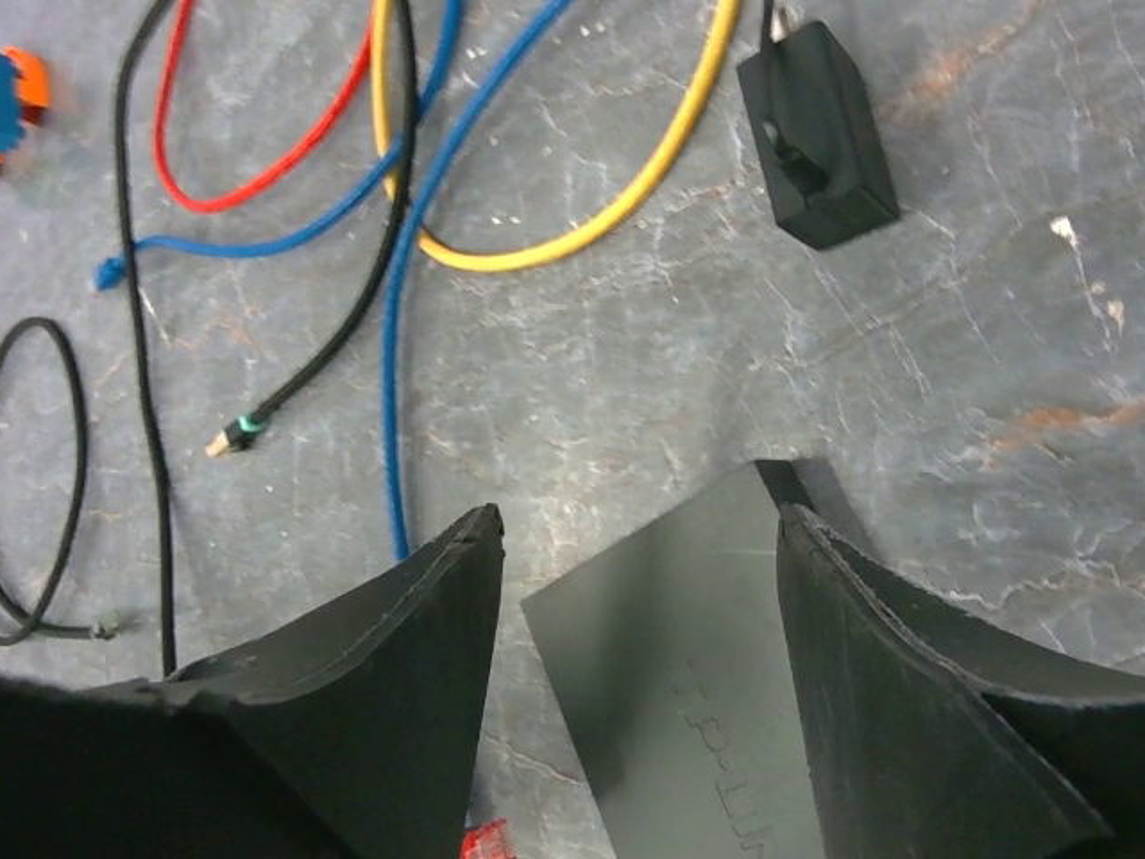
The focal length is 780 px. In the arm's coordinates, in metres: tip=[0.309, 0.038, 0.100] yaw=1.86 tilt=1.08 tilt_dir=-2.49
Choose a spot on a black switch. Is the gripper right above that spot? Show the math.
Black switch: at (825, 170)
Spot straight below the gripper: (818, 511)
Gap right in the picture: about 0.017 m
Gap up in the picture: about 0.087 m
Picture right, in the arm's axes = (cos(yaw), sin(yaw)) = (cos(1.86), sin(1.86)) = (-0.285, 0.958)
Picture up, in the arm's axes = (-sin(yaw), cos(yaw)) = (-0.958, -0.285)
Move = gap right * picture right + gap up * picture up = 0.017 * (-0.285, 0.958) + 0.087 * (-0.958, -0.285) = (-0.088, -0.009) m
Target = tip + move = (0.309, 0.038) + (-0.088, -0.009) = (0.221, 0.029) m
Length of the move = sqrt((-0.088)^2 + (-0.009)^2) = 0.088 m
Lined up (within 0.02 m)? 0.088 >= 0.02, so no
